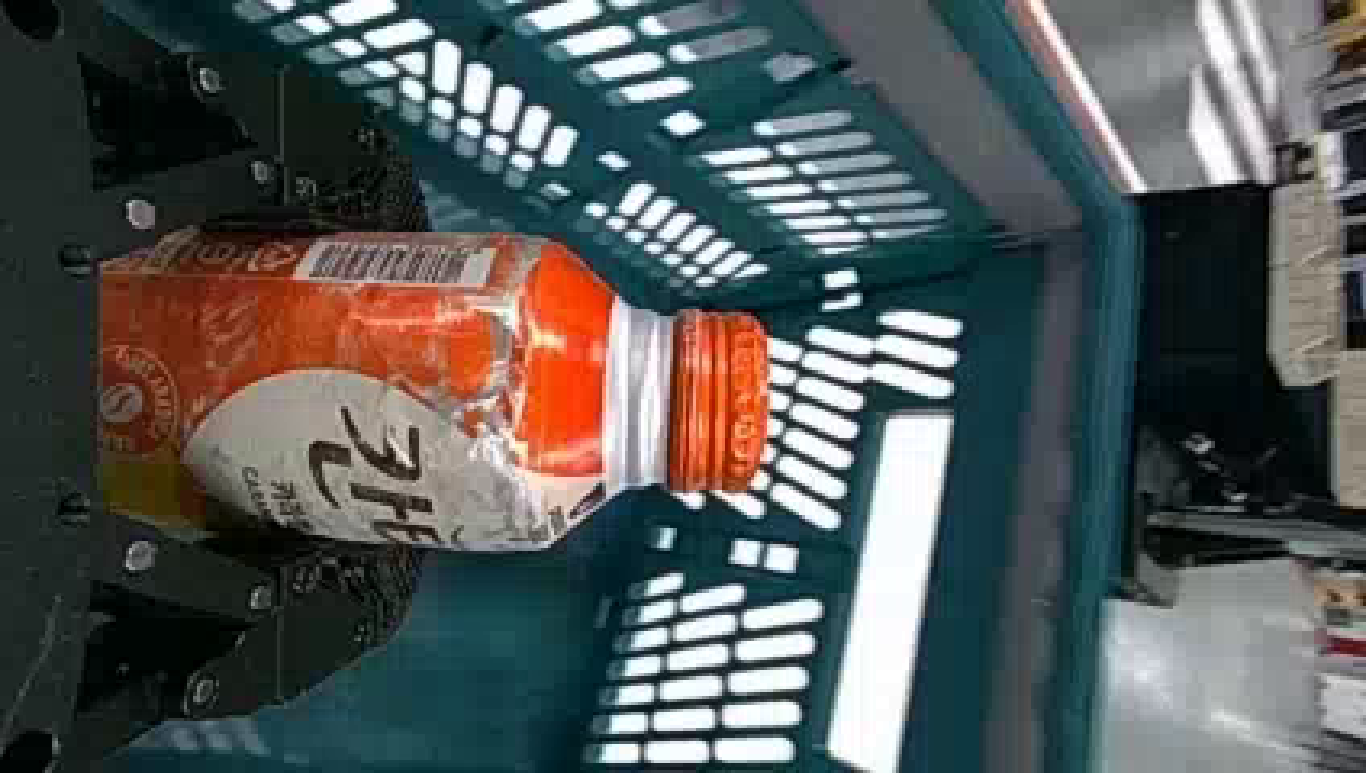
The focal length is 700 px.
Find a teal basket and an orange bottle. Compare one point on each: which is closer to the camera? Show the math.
Teal basket: at (836, 620), depth ≈ 28.7 cm
Orange bottle: at (381, 388), depth ≈ 13.0 cm
Comparison: 13.0 < 28.7
Closer: orange bottle
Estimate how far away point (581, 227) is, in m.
0.37
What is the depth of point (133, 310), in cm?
14.4
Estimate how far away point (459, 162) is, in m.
0.33
